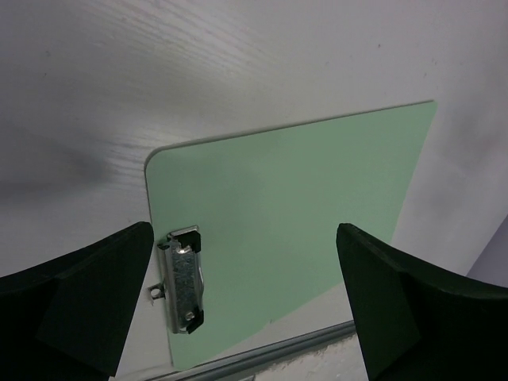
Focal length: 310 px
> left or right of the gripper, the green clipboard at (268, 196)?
right
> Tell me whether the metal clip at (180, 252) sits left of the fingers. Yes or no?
yes
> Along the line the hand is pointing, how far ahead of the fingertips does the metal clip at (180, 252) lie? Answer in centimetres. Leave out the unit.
2.1
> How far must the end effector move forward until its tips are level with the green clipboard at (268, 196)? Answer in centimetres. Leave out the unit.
7.1
